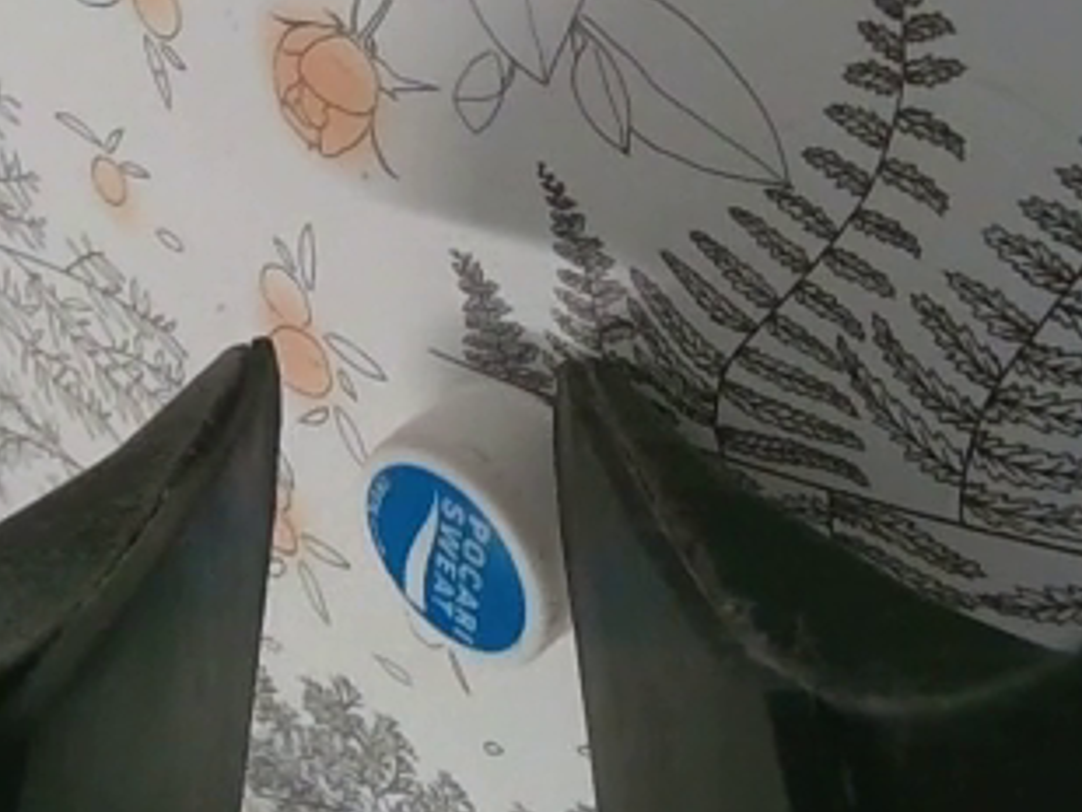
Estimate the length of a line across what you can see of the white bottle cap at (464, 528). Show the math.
True size: about 2.9 cm
Edge pixels: (454, 398), (474, 653)
Size in pixels = sqrt((474 - 454)^2 + (653 - 398)^2) = 256 px
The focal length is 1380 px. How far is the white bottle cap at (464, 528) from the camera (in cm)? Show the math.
Depth = focal length * true size / size in pixels = 1380 * 2.9 / 256 = 15.6 cm
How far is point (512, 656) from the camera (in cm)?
15.3
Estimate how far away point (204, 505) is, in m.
0.10
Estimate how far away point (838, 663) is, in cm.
6.8
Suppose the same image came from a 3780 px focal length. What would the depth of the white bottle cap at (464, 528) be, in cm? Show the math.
Depth = focal length * true size / size in pixels = 3780 * 2.9 / 256 = 42.8 cm
